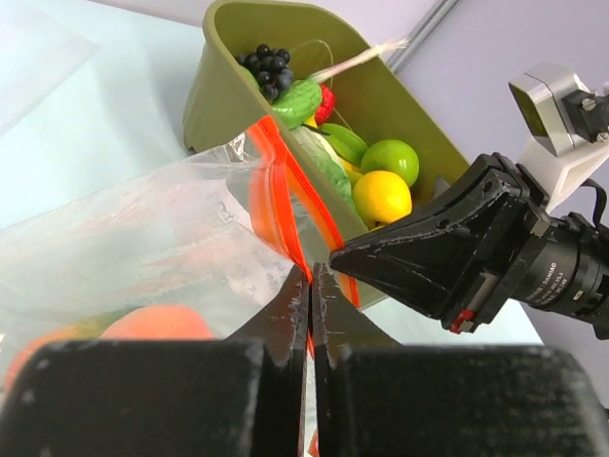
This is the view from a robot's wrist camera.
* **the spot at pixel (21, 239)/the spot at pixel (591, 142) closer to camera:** the spot at pixel (591, 142)
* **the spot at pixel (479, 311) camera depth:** 24.2 centimetres
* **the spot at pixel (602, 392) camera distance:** 72.0 centimetres
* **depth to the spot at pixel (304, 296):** 11.0 centimetres
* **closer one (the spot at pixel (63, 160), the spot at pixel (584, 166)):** the spot at pixel (584, 166)
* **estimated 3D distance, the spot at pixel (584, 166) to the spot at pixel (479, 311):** 10.0 centimetres
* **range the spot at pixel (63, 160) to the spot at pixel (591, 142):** 46.5 centimetres
